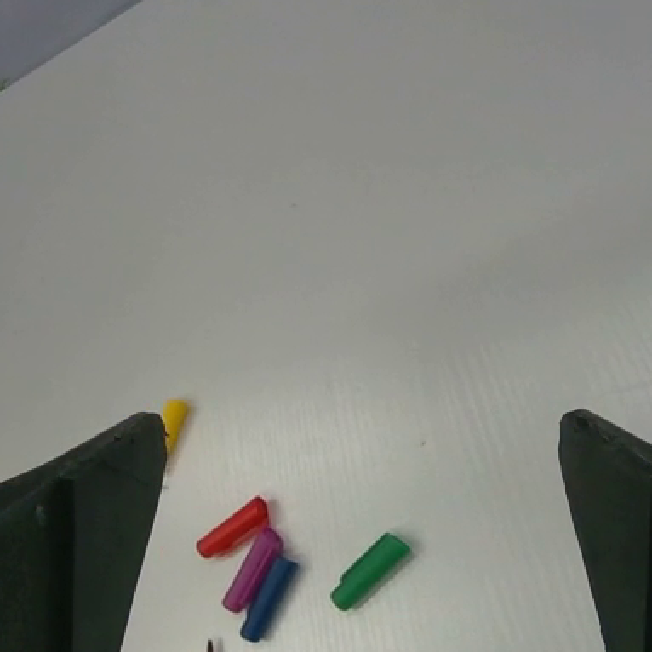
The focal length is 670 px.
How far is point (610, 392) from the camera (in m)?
0.281
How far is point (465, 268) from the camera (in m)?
0.328
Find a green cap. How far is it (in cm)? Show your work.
Position in the image: (390, 550)
Edge pixels: (335, 604), (400, 539)
Size in the image = √((400 - 335)² + (604 - 539)²) = 92 px
Real size ≈ 4.2 cm
Distance = focal length · real size / size in the image = 670 · 4.2 / 92 = 30.6 cm
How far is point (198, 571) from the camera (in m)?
0.341
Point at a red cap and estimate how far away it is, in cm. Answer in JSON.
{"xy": [235, 531], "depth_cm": 33.1}
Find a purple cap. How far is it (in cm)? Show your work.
Position in the image: (264, 550)
Edge pixels: (232, 609), (275, 533)
Size in the image = √((275 - 232)² + (609 - 533)²) = 87 px
Real size ≈ 4.1 cm
Distance = focal length · real size / size in the image = 670 · 4.1 / 87 = 31.6 cm
